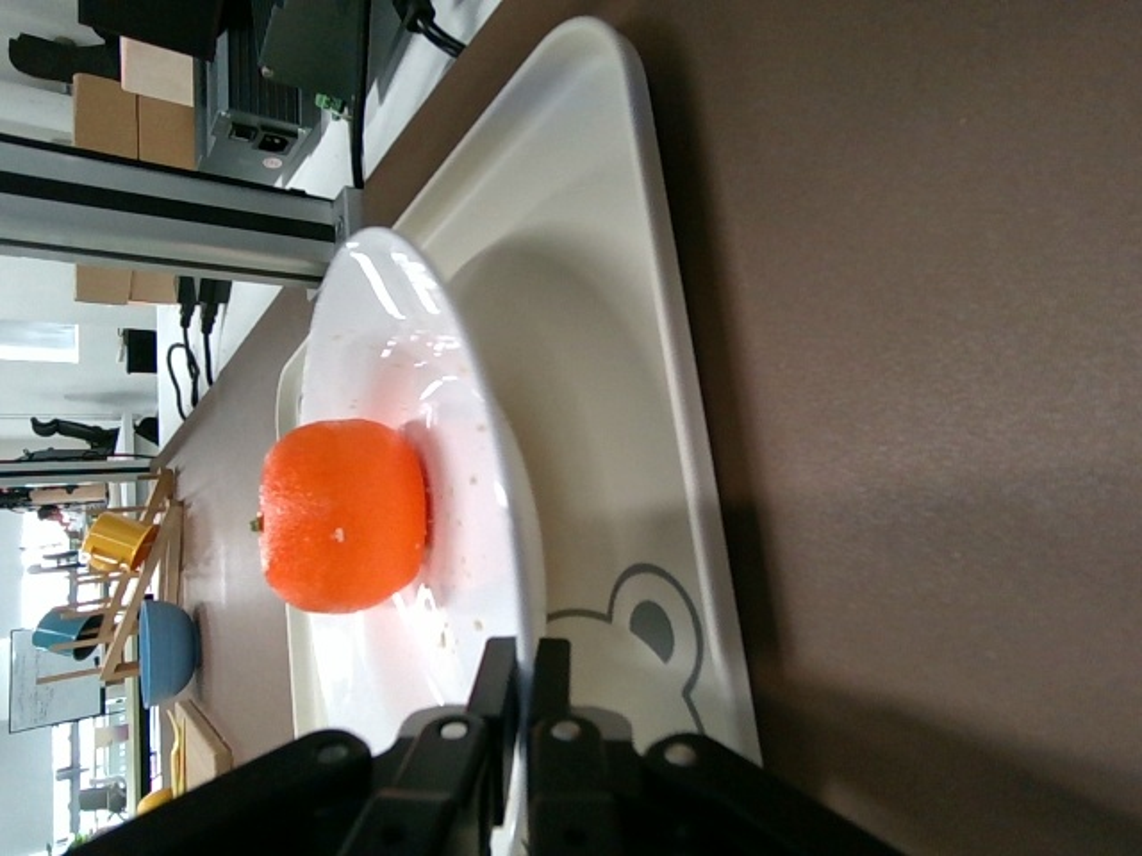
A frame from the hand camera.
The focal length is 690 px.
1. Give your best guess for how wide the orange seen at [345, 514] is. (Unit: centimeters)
Around 6 cm across.
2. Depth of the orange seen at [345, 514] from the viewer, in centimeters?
The camera is 23 cm from the orange seen at [345, 514].
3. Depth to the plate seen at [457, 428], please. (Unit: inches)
Close to 9 in.
